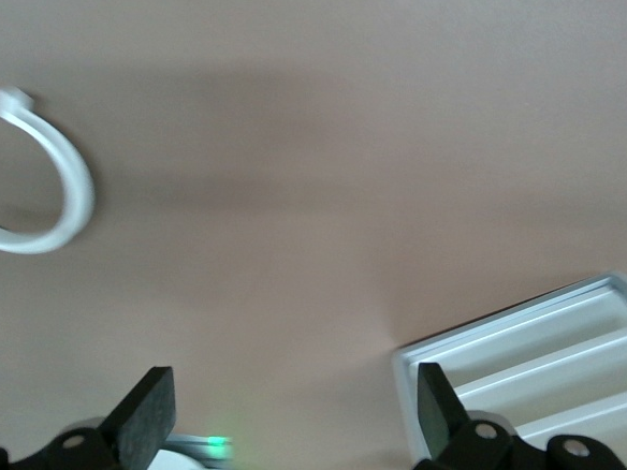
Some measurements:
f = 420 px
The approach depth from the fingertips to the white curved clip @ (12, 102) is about 25 centimetres.
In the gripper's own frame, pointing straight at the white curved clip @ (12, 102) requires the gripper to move up.
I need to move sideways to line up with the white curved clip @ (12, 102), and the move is 30 centimetres to the left.
